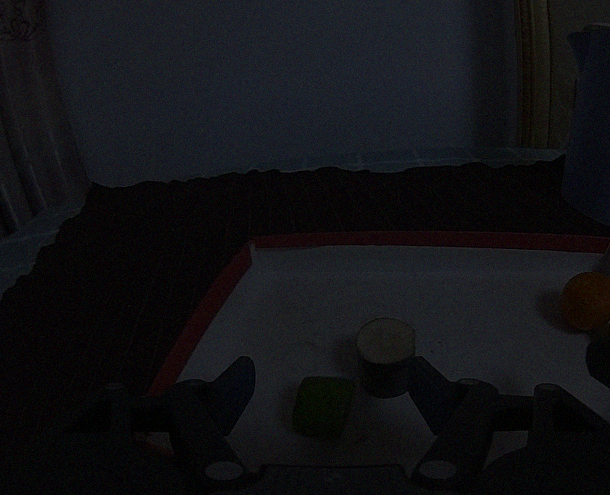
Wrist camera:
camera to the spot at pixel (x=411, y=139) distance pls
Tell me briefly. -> Approximately 79.4 centimeters.
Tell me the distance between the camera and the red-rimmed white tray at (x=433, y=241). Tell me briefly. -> The depth is 27.0 centimeters.
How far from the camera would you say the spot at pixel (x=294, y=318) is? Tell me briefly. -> The spot at pixel (x=294, y=318) sits about 26.1 centimeters away.
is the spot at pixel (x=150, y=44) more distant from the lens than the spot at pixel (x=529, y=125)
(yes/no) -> Yes
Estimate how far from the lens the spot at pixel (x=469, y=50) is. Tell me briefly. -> Roughly 65.0 centimeters from the viewpoint.
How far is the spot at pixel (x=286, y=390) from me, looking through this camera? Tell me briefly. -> Somewhere near 20.8 centimeters.
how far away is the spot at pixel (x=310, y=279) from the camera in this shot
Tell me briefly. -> It's roughly 29.6 centimeters from the lens.
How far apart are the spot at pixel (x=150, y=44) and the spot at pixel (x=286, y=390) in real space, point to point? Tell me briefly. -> Just about 93.6 centimeters.
